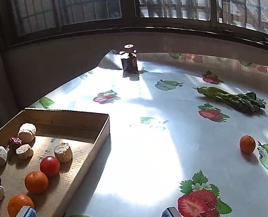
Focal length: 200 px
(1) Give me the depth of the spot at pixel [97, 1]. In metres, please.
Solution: Its depth is about 1.541 m.
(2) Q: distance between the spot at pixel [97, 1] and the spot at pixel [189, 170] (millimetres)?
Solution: Roughly 1665 mm.
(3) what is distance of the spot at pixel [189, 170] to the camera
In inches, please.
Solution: About 11.0 in.
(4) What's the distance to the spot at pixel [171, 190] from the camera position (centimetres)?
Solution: 24.8 cm, roughly.
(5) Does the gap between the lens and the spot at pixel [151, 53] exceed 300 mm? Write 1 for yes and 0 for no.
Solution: 1
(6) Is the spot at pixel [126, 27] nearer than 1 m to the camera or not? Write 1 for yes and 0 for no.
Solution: 0
